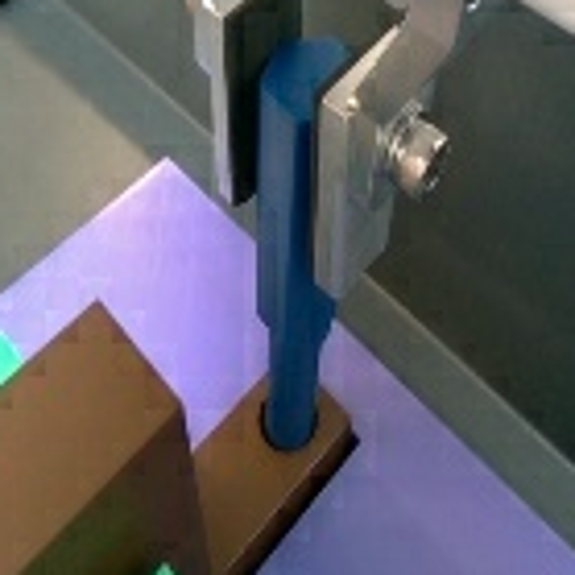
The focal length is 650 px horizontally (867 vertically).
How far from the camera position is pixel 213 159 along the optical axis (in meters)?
0.37

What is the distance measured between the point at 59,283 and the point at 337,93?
0.17 metres

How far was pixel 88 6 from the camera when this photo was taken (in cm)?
42.8

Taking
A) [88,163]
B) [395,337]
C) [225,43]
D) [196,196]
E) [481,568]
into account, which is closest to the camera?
[225,43]

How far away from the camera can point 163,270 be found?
0.830 ft

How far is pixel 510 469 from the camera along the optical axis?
0.27 metres

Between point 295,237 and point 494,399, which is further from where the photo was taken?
point 494,399

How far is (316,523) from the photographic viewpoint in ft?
0.66

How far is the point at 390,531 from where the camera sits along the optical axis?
200 mm

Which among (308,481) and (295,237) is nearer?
(295,237)

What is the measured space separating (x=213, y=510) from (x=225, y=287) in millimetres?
76

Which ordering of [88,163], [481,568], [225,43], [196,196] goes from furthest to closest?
[88,163] > [196,196] > [481,568] > [225,43]

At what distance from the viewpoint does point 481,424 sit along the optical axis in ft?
0.92

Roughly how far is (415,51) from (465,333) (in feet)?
0.66

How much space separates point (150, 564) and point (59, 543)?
0.110 feet

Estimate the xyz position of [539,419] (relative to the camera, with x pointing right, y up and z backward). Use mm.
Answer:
(108, -43, -277)

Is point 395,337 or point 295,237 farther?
point 395,337

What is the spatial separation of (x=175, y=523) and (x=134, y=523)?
1.5 cm

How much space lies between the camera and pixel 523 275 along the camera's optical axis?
26.9 centimetres

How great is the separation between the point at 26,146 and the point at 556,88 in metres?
0.28

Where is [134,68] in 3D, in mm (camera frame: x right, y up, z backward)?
(-96, 103, -409)

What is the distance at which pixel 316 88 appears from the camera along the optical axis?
12.9cm

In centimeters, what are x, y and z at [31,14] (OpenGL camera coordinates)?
(-17.4, 13.9, -44.0)
